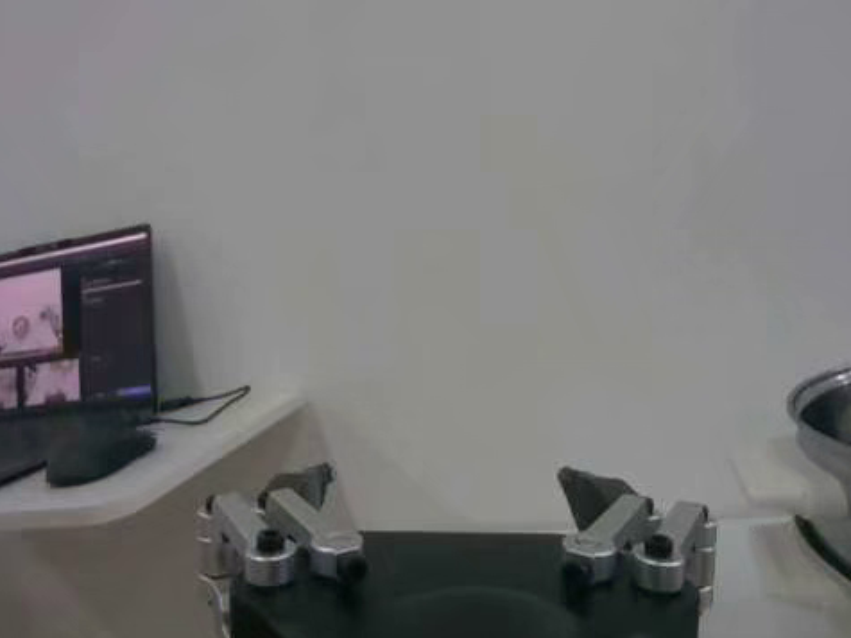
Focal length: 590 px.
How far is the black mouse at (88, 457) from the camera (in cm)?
52.2
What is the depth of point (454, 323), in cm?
73.2
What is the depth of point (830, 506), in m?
0.302
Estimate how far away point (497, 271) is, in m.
0.713
